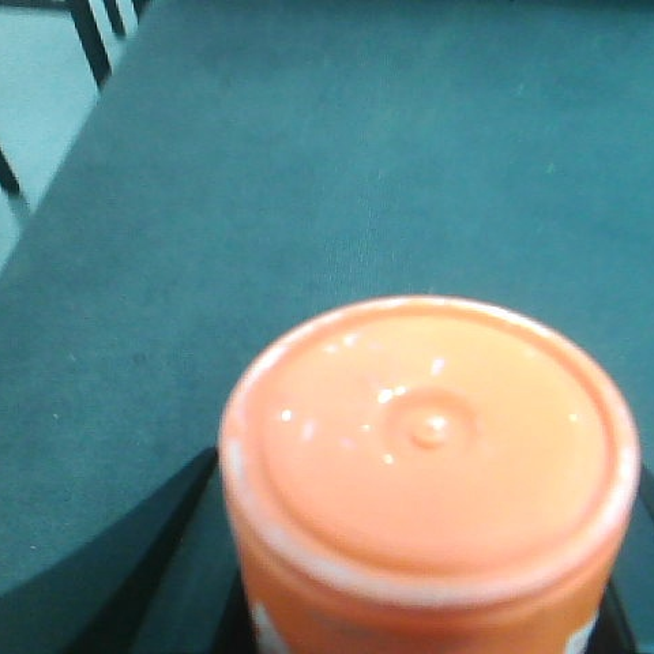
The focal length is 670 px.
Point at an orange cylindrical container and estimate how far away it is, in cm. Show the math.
Position in the image: (429, 457)
Edges: (222, 474), (638, 474)
Apparent span = 638 − 222 = 416 px
Real span ≈ 4.6 cm
Distance = focal length × real span / apparent span = 670 × 4.6 / 416 = 7.4 cm
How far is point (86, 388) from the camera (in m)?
0.441
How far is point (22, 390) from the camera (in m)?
0.442
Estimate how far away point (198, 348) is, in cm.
46.1
